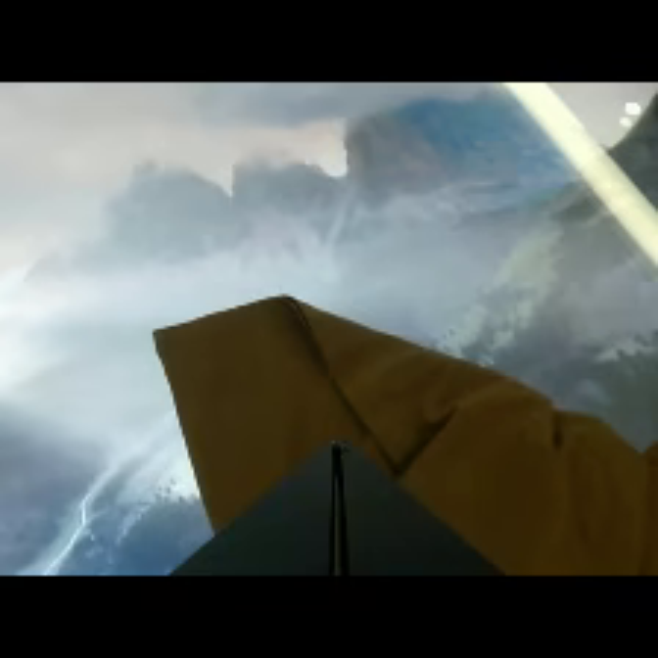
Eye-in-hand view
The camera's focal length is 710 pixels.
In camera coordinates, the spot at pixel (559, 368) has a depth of 0.537 m.
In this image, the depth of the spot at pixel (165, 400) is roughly 0.543 m.
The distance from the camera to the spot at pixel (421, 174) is 0.629 m.
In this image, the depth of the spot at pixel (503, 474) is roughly 0.466 m.
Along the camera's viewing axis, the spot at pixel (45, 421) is 0.538 m out.
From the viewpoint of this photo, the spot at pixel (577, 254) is 0.584 m away.
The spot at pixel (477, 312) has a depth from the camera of 0.563 m.
